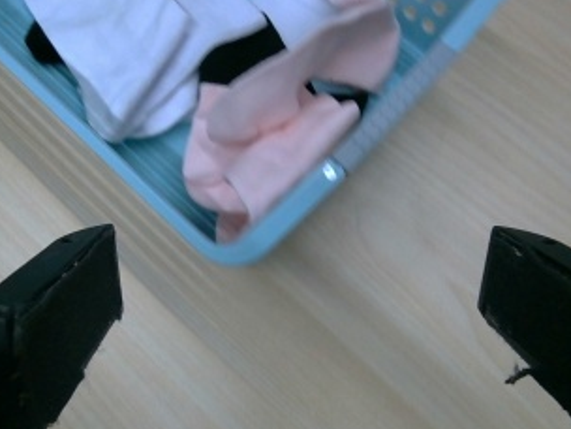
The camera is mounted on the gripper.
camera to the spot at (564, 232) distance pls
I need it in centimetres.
25.9 centimetres
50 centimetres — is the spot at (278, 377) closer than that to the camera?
Yes
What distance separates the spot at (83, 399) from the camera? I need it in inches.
8.7 inches
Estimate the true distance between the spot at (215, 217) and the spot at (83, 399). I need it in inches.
5.0 inches
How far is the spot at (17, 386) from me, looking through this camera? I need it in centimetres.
5.8 centimetres
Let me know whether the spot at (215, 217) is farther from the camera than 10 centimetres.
Yes
